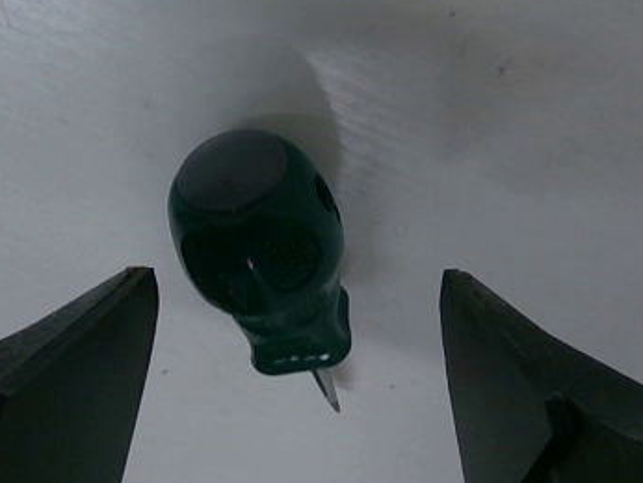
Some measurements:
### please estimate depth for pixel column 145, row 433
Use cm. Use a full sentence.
Pixel column 145, row 433 has a depth from the camera of 23.0 centimeters.

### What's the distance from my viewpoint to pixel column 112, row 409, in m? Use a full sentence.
From where the picture was taken, pixel column 112, row 409 is about 0.123 meters away.

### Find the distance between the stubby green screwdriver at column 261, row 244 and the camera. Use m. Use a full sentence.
The stubby green screwdriver at column 261, row 244 lies at roughly 0.136 meters from the camera.

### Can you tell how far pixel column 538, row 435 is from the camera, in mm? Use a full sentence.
Seen from the camera, pixel column 538, row 435 lies at a depth of 81 millimeters.

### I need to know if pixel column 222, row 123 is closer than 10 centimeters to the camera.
no

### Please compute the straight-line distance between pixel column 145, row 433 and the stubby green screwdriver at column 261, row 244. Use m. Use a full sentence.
Taking depth into account, pixel column 145, row 433 and the stubby green screwdriver at column 261, row 244 are 0.119 meters apart.

